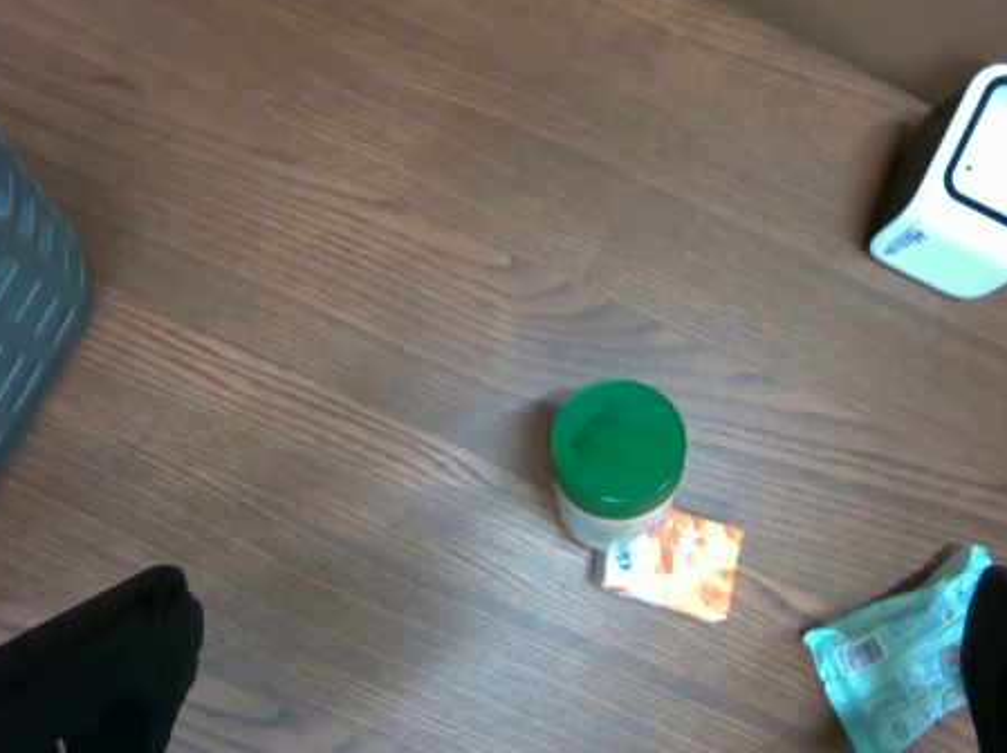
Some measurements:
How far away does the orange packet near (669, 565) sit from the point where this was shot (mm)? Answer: 405 mm
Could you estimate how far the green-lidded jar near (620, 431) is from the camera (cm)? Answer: 35.5 cm
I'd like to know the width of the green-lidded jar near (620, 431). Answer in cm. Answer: 6.1 cm
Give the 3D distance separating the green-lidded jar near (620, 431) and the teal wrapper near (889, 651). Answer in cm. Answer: 23.7 cm
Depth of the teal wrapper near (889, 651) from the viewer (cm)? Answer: 43.7 cm
